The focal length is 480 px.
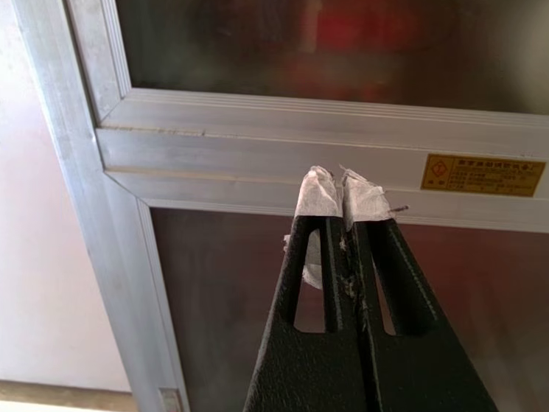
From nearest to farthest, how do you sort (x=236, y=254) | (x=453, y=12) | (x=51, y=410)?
1. (x=453, y=12)
2. (x=236, y=254)
3. (x=51, y=410)

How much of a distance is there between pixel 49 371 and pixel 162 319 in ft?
2.222

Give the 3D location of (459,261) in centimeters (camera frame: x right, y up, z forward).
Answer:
(16.7, -5.1, 42.1)

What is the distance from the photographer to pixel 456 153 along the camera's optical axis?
355mm

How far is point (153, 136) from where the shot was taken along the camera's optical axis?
382 millimetres

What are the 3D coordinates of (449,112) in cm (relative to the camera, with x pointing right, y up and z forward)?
(12.9, 6.8, 34.2)

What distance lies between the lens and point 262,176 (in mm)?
389

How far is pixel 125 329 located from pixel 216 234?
7.36 inches

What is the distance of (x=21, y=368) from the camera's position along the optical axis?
1.041m

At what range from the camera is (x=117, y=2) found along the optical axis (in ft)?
1.072

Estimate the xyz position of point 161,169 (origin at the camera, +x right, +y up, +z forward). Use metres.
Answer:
(-0.093, 0.029, 0.398)

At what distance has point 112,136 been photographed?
387 mm

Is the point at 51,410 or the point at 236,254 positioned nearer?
the point at 236,254

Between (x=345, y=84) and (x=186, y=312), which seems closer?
(x=345, y=84)

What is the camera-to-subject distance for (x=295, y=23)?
324mm

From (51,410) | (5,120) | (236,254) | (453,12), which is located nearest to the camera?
(453,12)

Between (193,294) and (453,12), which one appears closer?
(453,12)

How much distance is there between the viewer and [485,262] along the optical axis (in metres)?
0.419

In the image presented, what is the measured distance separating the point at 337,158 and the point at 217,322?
0.789 ft

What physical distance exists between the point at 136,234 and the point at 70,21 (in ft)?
0.617

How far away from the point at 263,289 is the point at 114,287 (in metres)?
0.153

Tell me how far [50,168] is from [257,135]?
44.6 cm

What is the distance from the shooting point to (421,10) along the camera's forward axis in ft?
1.017
